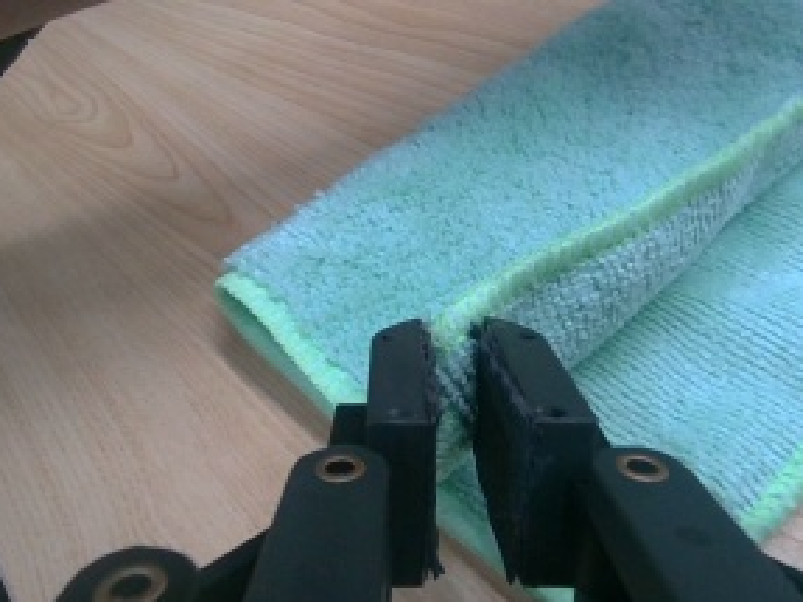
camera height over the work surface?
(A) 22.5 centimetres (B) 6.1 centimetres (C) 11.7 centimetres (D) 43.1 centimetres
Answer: C
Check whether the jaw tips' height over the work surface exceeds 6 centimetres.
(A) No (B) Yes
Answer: A
